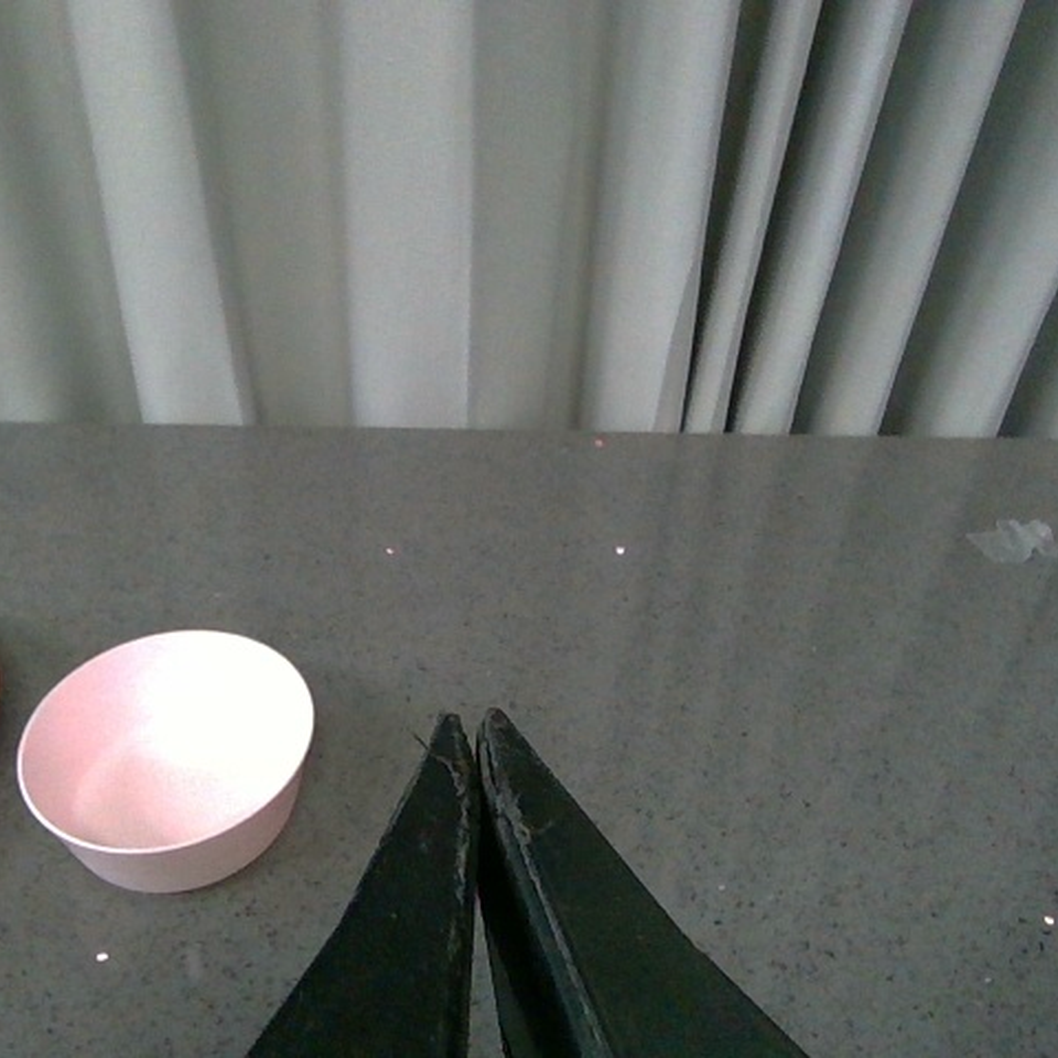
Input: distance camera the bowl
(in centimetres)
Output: about 41 cm
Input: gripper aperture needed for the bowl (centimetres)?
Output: about 12 cm
